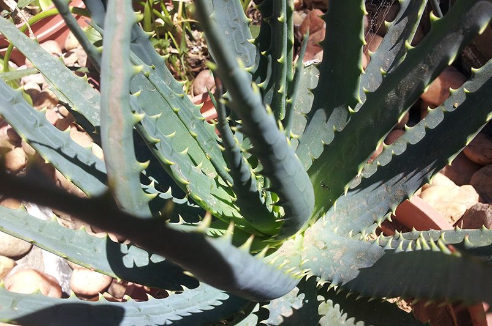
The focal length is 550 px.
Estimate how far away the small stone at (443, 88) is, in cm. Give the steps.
Endpoints: (458, 71), (427, 103)
Physical size: about 4.2 cm
Apparent size = sqrt((458 - 427)^2 + (103 - 71)^2) = 45 px
Depth = focal length * physical size / apparent size = 550 * 4.2 / 45 = 51.3 cm
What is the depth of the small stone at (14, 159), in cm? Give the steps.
Endpoints: (15, 147), (15, 172)
Physical size: about 2.4 cm
Apparent size = 172 - 147 = 25 px
Depth = focal length * physical size / apparent size = 550 * 2.4 / 25 = 52.8 cm
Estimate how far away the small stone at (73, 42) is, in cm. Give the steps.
Endpoints: (68, 32), (79, 46)
Physical size: about 2.0 cm
Apparent size = sqrt((79 - 68)^2 + (46 - 32)^2) = 18 px
Depth = focal length * physical size / apparent size = 550 * 2.0 / 18 = 61.1 cm
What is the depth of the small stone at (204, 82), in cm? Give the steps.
Endpoints: (203, 70), (203, 93)
Physical size: about 2.4 cm
Apparent size = 93 - 70 = 23 px
Depth = focal length * physical size / apparent size = 550 * 2.4 / 23 = 57.4 cm
